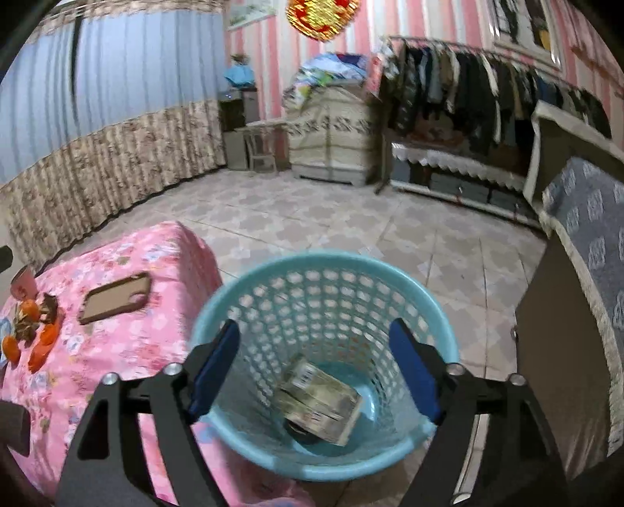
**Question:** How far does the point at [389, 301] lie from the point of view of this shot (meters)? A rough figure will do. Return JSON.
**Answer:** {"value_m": 0.28}

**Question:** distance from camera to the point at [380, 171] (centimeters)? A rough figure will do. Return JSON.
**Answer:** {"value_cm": 205}

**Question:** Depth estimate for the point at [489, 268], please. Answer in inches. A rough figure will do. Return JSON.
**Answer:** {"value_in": 40}

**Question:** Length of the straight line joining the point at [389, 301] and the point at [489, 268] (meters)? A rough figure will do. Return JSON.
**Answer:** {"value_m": 1.11}

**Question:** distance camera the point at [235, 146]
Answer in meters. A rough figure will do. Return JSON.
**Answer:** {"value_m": 2.58}

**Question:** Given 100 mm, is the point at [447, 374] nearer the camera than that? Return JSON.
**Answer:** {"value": true}

